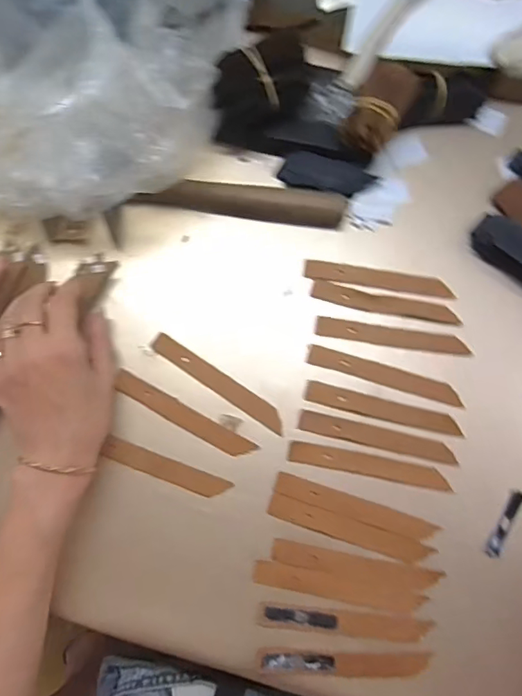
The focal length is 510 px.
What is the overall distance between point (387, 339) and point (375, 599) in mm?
199

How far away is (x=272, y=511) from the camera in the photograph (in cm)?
39.1

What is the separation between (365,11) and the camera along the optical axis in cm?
45.2

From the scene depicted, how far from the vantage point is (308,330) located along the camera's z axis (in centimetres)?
42.2

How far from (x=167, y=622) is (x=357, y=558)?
0.480 ft

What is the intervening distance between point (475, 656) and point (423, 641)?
0.124 ft

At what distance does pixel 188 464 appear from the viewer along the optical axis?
400 millimetres

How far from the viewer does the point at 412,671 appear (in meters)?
0.369

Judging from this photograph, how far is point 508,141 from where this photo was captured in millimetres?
465

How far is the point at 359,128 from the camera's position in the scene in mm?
413

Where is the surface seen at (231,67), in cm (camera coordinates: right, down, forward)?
(-2.4, -22.6, 41.4)

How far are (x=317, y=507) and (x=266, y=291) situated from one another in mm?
179

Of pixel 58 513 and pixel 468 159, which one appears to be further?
pixel 468 159

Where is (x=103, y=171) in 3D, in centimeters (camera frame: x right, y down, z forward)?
(-11.4, -12.8, 37.2)

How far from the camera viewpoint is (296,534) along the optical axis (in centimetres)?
38.7

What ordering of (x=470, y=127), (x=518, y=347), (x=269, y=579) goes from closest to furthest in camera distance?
(x=269, y=579)
(x=518, y=347)
(x=470, y=127)

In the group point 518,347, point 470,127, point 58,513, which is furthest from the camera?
point 470,127

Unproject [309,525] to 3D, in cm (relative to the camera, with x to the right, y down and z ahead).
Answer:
(3.7, 13.4, 38.9)

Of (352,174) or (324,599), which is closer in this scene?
(324,599)

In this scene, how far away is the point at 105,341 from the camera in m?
0.402

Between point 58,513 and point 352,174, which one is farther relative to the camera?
point 352,174

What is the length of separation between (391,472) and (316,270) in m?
0.174

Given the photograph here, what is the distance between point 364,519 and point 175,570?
0.146 meters
